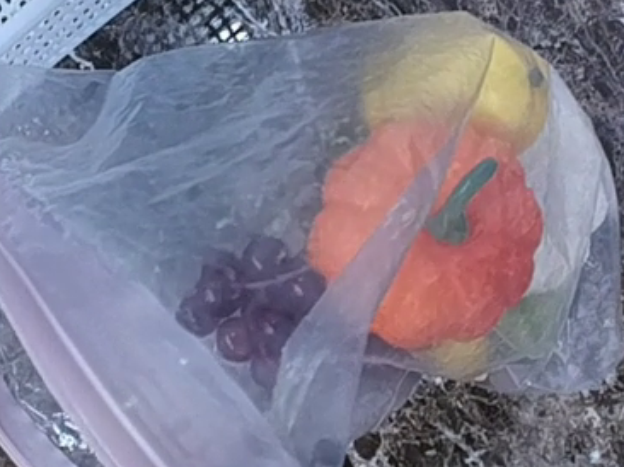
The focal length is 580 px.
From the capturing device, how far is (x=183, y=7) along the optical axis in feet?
1.186

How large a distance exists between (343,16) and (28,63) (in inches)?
7.97

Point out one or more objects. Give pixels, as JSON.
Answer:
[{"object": "pinkish zipper strip", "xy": [80, 338]}]

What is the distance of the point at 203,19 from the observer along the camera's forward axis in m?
0.359

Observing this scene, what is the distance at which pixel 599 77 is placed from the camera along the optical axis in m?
0.328

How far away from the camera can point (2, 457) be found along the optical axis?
1.151ft

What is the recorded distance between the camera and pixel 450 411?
32.5cm

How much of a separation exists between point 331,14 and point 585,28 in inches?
6.53

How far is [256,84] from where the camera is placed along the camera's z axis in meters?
0.240

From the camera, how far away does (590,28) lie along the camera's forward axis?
330mm

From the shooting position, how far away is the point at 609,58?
327 mm

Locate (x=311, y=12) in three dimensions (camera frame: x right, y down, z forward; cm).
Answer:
(0.0, -13.9, 35.2)

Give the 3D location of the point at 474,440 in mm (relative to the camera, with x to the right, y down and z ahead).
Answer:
(96, 123, 322)
